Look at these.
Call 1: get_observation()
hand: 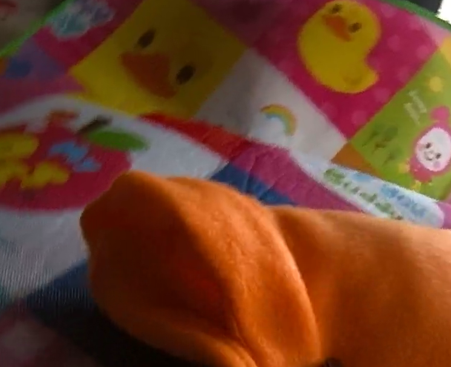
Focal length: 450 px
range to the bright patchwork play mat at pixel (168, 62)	0.628 meters
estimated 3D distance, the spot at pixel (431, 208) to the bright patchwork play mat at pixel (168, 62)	0.413 meters
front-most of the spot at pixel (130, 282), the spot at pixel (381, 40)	the spot at pixel (130, 282)
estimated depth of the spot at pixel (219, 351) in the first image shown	0.125 meters
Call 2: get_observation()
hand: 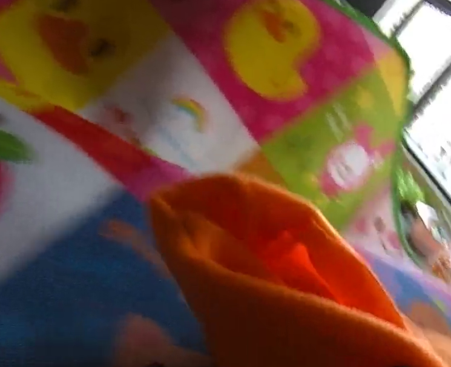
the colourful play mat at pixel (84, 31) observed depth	0.544 meters
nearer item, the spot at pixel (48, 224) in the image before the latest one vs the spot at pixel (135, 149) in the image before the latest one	the spot at pixel (48, 224) in the image before the latest one
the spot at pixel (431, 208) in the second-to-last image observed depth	0.375 meters
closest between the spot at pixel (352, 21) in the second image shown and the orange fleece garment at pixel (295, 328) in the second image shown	the orange fleece garment at pixel (295, 328) in the second image shown
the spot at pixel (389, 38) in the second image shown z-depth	0.569 meters
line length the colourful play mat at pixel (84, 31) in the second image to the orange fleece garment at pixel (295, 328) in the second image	0.517 meters
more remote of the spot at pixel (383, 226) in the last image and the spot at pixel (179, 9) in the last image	the spot at pixel (383, 226) in the last image
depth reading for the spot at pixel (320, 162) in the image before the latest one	0.378 meters
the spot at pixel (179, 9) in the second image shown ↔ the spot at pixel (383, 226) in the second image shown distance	0.451 meters
